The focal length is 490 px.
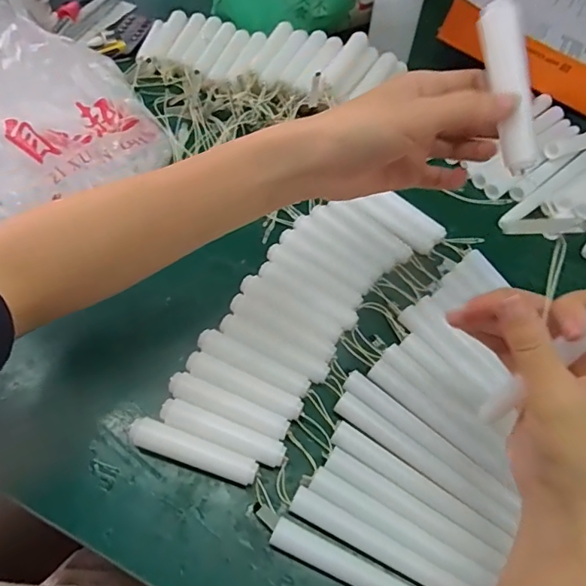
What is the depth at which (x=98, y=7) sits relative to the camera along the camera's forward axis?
25.77 inches

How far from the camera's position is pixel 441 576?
29.2 cm

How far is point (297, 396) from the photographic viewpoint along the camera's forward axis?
35.1 centimetres

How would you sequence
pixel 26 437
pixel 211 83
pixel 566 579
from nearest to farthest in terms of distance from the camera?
pixel 566 579 → pixel 26 437 → pixel 211 83

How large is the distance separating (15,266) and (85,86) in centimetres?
24.3

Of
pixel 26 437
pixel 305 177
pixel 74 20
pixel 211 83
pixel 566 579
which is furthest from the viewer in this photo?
pixel 74 20

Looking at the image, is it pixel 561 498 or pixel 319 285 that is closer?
pixel 561 498

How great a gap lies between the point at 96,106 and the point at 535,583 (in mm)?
486

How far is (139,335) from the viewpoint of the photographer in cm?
40.6

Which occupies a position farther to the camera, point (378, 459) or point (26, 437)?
point (26, 437)

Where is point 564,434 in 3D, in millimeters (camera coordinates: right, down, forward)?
(122, 64, 223)

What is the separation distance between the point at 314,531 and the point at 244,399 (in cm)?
9.7

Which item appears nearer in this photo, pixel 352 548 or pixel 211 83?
pixel 352 548

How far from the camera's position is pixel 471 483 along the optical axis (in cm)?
32.6

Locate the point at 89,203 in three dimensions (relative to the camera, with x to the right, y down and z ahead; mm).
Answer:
(-124, -54, 298)

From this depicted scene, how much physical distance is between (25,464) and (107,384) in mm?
79

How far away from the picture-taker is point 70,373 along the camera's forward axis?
386mm

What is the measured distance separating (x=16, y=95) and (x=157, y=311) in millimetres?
239

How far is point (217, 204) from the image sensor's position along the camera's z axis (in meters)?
0.304

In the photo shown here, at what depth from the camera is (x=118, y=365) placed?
1.304ft

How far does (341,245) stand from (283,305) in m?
0.079

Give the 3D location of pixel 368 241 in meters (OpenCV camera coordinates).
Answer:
(0.066, -0.045, 0.432)

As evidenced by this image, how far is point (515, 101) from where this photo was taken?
0.260 meters
